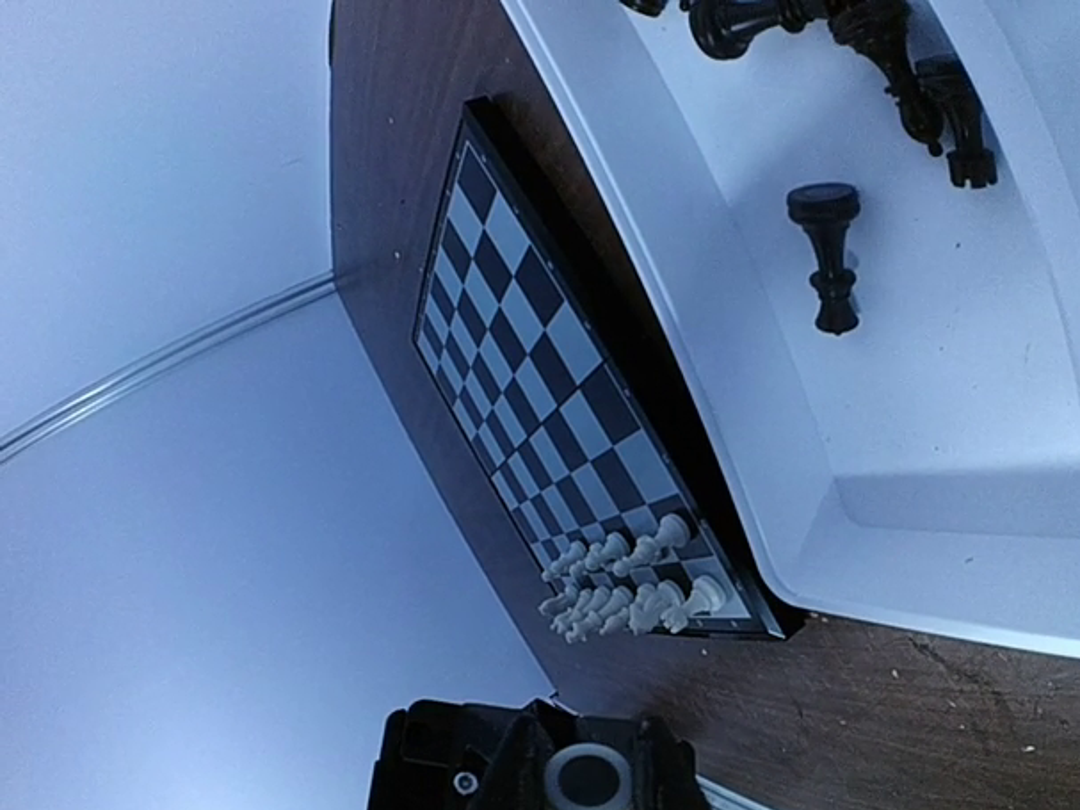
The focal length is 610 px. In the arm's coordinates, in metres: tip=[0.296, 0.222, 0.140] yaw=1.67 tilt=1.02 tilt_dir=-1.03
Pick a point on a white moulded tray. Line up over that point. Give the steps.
White moulded tray: at (931, 463)
Going straight down, the gripper lands at: (961, 439)
Offset right in the picture ≈ -0.004 m
Offset up in the picture ≈ -0.014 m
Picture right, in the arm's axes = (cos(yaw), sin(yaw)) = (cos(1.67), sin(1.67)) = (-0.099, 0.995)
Picture up, in the arm's axes = (-sin(yaw), cos(yaw)) = (-0.995, -0.099)
Move = offset right × picture right + offset up × picture up = -0.004 × (-0.099, 0.995) + (-0.014) × (-0.995, -0.099) = (0.014, -0.003) m
Target = tip + move = (0.296, 0.222) + (0.014, -0.003) = (0.310, 0.219) m
Length of the move = √(0.014² + (-0.003)²) = 0.014 m
Lined up before moving (within 0.02 m)? 0.014 < 0.02, so yes
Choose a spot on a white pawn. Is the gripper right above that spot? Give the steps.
White pawn: at (709, 597)
Going straight down, the gripper lands at: (961, 439)
Offset right in the picture ≈ -0.052 m
Offset up in the picture ≈ -0.133 m
Picture right, in the arm's axes = (cos(yaw), sin(yaw)) = (cos(1.67), sin(1.67)) = (-0.099, 0.995)
Picture up, in the arm's axes = (-sin(yaw), cos(yaw)) = (-0.995, -0.099)
Move = offset right × picture right + offset up × picture up = -0.052 × (-0.099, 0.995) + (-0.133) × (-0.995, -0.099) = (0.137, -0.039) m
Target = tip + move = (0.296, 0.222) + (0.137, -0.039) = (0.433, 0.183) m
Length of the move = √(0.137² + (-0.039)²) = 0.142 m
Lined up (within 0.02 m)? 0.142 ≥ 0.02, so no
